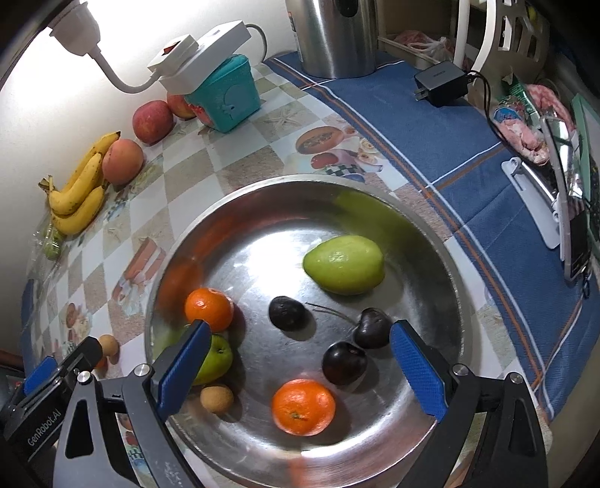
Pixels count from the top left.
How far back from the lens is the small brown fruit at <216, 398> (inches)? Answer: around 5.4 in
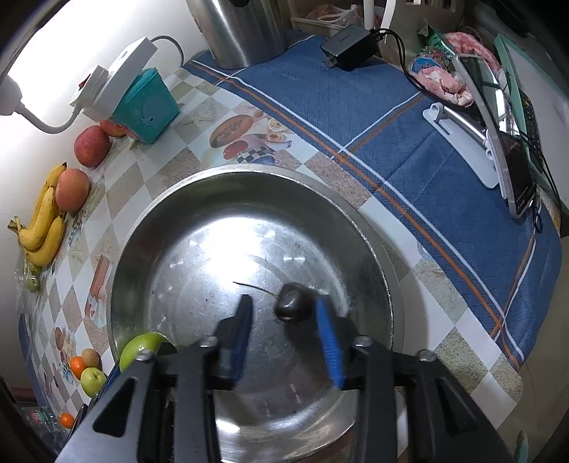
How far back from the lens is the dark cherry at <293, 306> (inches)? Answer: around 5.3 in
